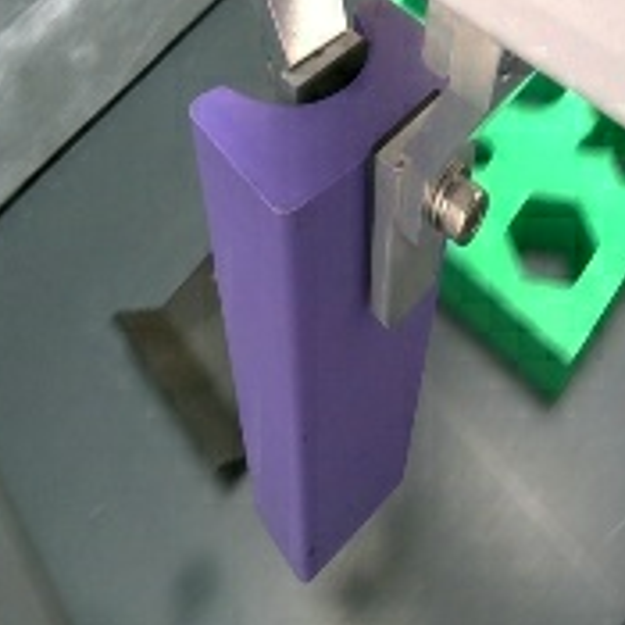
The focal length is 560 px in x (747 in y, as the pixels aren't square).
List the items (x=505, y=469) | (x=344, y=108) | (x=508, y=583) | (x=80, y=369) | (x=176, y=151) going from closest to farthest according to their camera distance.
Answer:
1. (x=344, y=108)
2. (x=508, y=583)
3. (x=505, y=469)
4. (x=80, y=369)
5. (x=176, y=151)

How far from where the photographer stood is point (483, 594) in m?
0.313

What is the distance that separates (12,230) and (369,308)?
1.407 feet

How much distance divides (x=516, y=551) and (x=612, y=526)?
0.187 feet

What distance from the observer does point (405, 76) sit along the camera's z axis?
137 millimetres

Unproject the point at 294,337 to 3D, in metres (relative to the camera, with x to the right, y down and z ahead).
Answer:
(-0.004, 0.005, 0.142)

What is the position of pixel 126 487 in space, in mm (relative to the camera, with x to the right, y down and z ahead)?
(-127, 90, 380)

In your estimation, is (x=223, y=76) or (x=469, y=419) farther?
(x=223, y=76)

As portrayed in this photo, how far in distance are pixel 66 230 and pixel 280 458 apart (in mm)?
355

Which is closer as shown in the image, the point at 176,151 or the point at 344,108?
the point at 344,108

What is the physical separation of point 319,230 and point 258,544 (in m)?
0.258

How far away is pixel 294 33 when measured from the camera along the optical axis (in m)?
0.136

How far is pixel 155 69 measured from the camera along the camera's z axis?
0.524 meters

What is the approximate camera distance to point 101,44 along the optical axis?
19.89 inches

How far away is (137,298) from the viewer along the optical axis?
0.436 meters

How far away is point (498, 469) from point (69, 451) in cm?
29.5

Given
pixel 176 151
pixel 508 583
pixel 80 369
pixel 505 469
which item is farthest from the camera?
pixel 176 151

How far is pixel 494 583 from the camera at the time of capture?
31.4 centimetres

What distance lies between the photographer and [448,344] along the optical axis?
1.227 feet

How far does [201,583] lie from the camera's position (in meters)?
0.347

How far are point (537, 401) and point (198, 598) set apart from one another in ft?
0.768

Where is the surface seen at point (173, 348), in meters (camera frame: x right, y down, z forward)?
(-0.097, 0.019, 0.392)
